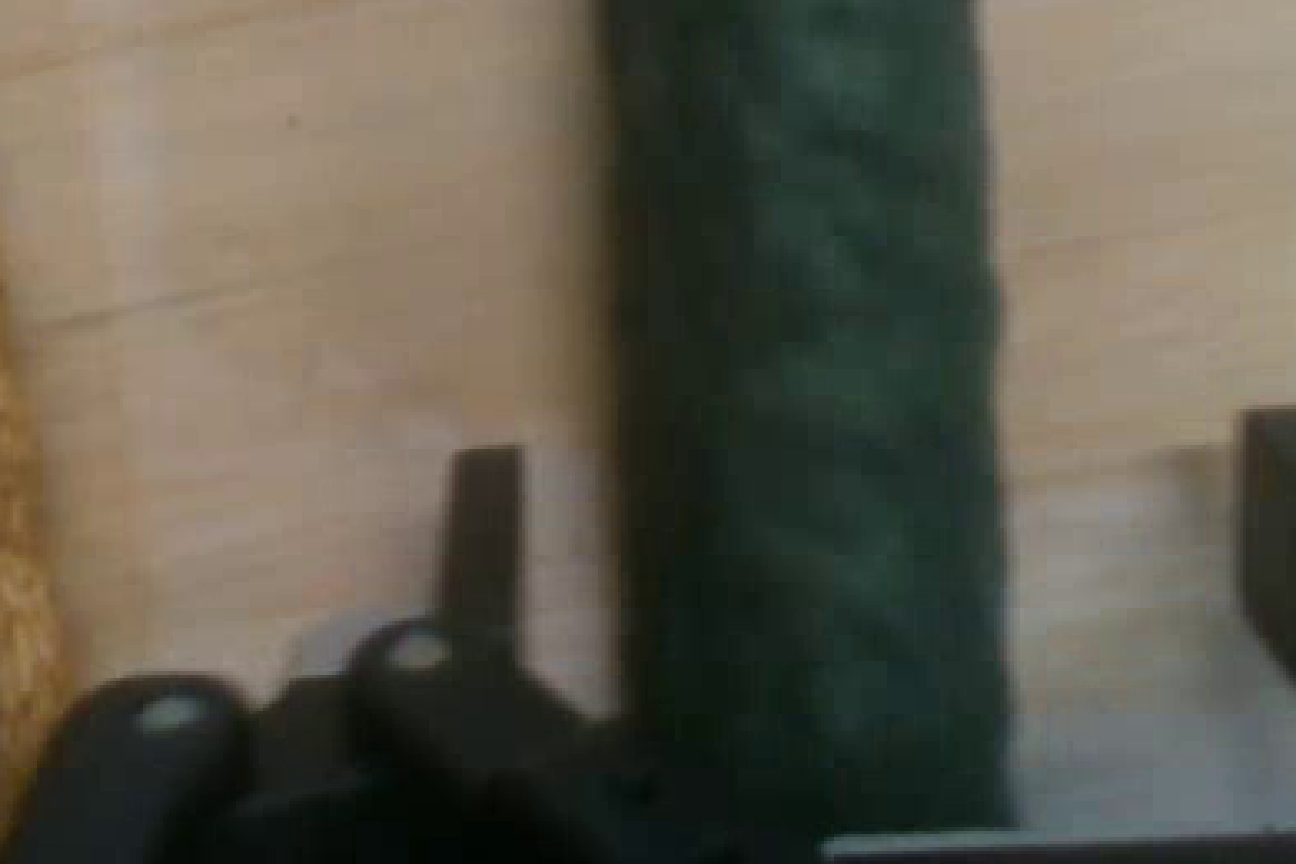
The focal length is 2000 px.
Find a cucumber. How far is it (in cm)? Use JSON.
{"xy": [805, 317], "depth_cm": 18.4}
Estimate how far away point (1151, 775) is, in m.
0.21
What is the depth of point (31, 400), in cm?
24.2
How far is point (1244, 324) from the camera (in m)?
0.21
